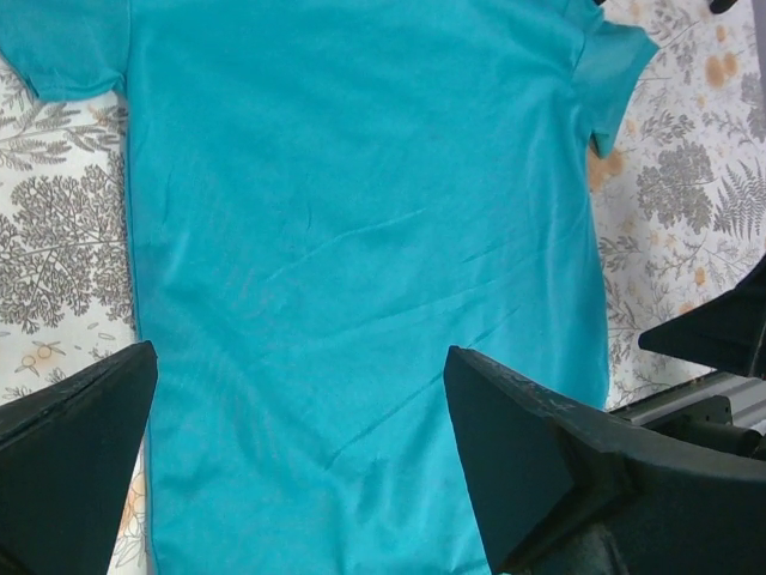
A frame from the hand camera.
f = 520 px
Looking through the camera, the T-shirt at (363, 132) is about 37.7 cm away.
With respect to the fingers, the T-shirt is located on the right.
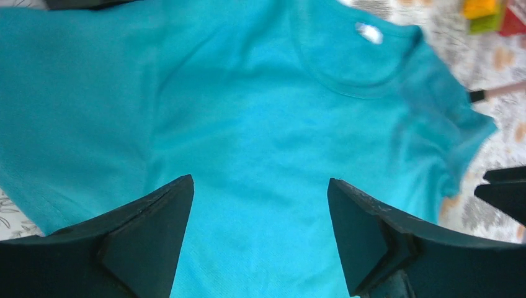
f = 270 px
Looking through the camera, the T-shirt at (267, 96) is about 23.0 cm away.
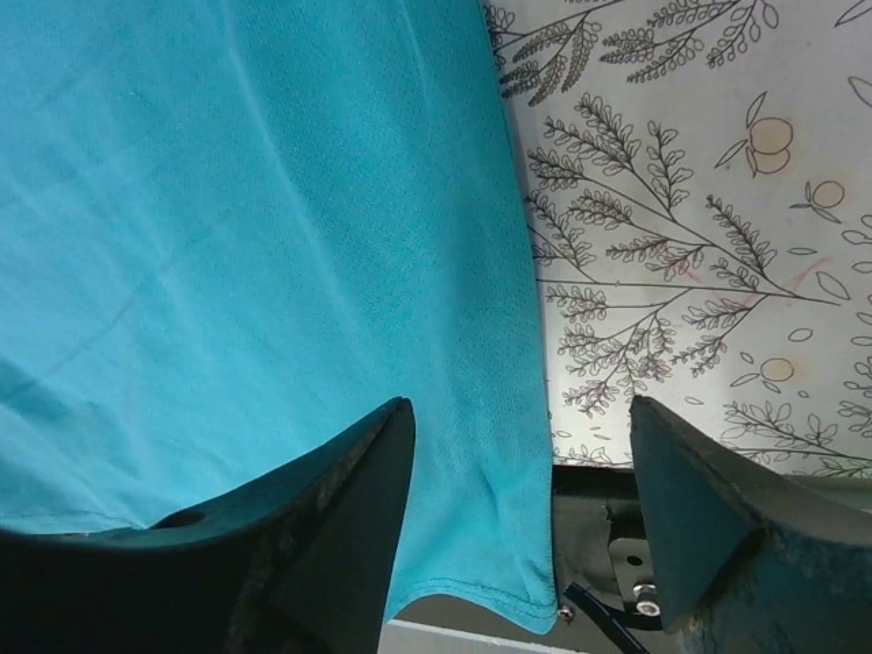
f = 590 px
Looking through the camera, the cloth at (236, 262) is about 20.9 cm away.
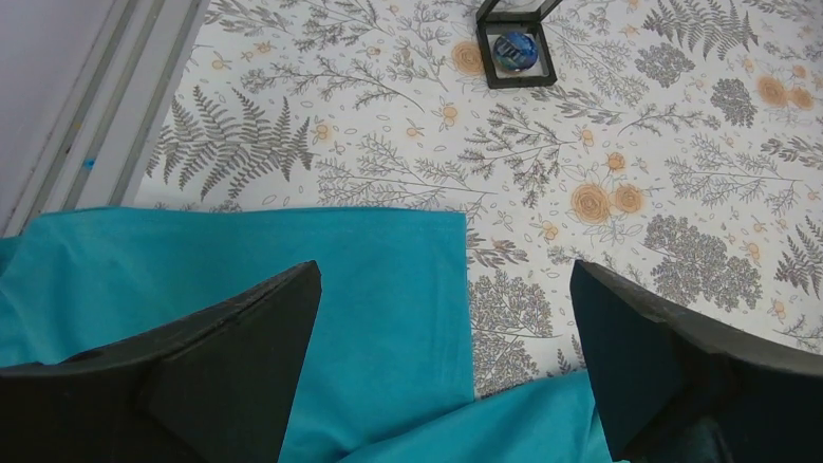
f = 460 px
Looking through the camera, the cloth at (110, 270) is about 32.8 cm away.
